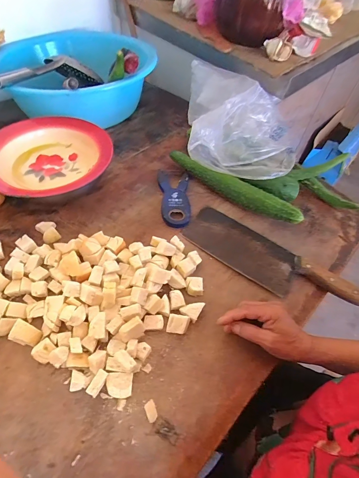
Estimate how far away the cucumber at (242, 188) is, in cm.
60.0
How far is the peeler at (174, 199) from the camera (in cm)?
60.2
